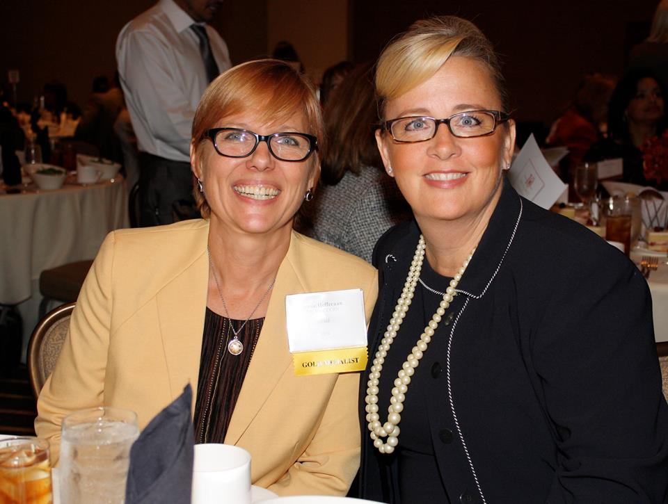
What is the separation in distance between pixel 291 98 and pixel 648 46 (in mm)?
4681

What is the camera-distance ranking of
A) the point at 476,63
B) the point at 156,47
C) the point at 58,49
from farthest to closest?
the point at 58,49
the point at 156,47
the point at 476,63

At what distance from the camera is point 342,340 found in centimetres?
185

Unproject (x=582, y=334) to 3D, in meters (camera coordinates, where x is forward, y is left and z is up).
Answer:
(1.52, -0.50, -0.17)

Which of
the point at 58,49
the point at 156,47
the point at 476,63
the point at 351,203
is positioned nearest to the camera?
the point at 476,63

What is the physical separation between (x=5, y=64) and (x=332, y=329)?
50.4 ft

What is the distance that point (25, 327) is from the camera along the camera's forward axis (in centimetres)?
476

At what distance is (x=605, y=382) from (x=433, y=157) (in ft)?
2.10

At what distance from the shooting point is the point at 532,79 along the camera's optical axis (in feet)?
41.4

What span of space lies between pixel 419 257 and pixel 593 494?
0.77 m

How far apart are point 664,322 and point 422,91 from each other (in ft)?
5.52

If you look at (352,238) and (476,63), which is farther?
(352,238)

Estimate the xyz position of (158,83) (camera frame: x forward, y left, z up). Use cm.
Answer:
(493, 116, 112)

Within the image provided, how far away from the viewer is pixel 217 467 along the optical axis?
1083mm

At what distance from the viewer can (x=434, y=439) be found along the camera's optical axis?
5.62ft

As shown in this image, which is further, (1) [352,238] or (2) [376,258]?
(1) [352,238]

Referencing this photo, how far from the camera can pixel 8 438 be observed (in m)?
1.38

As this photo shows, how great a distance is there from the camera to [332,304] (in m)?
1.87

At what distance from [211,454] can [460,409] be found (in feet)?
2.47

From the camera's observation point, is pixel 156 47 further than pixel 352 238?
Yes

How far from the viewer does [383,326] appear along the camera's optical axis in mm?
1955

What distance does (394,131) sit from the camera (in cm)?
182

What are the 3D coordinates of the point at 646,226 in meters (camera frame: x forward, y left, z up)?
(3.81, -1.59, 0.13)
